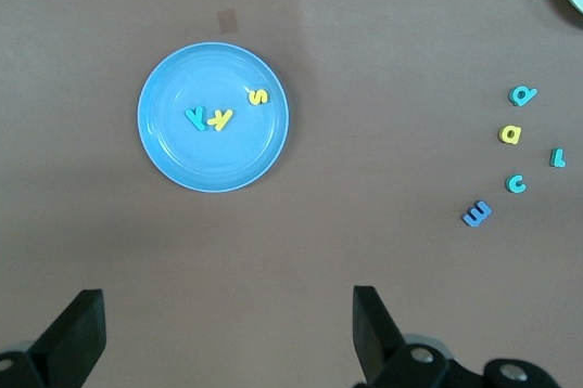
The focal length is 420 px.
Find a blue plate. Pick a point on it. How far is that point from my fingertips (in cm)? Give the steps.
Where the fingertips would meet: pixel (231, 295), depth ≈ 16.4 cm
Blue plate: pixel (204, 78), depth ≈ 56.4 cm
Ahead = object depth − fingertip depth = 56.4 − 16.4 = 40.0 cm
Right of the fingertips ≈ -6.0 cm
Down from the fingertips ≈ -14.1 cm
Distance = √(ahead² + right² + down²) = √(40.0² + (-6.0)² + (-14.1)²) = 42.8 cm
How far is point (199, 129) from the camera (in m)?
0.572
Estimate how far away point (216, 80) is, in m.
0.564
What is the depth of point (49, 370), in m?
0.113
